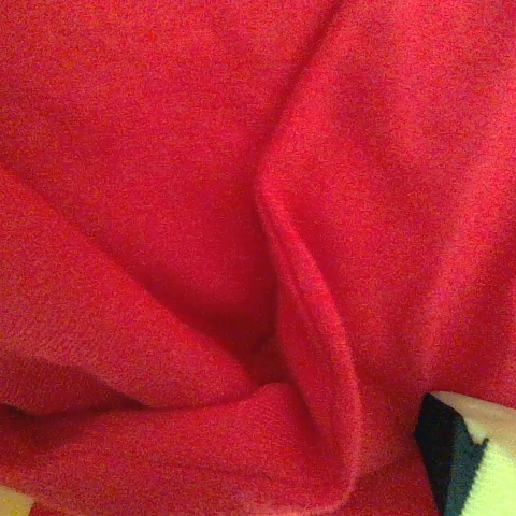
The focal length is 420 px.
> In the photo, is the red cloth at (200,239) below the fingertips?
no
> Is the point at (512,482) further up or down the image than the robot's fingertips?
down
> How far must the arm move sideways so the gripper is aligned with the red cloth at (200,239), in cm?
left 0.6 centimetres
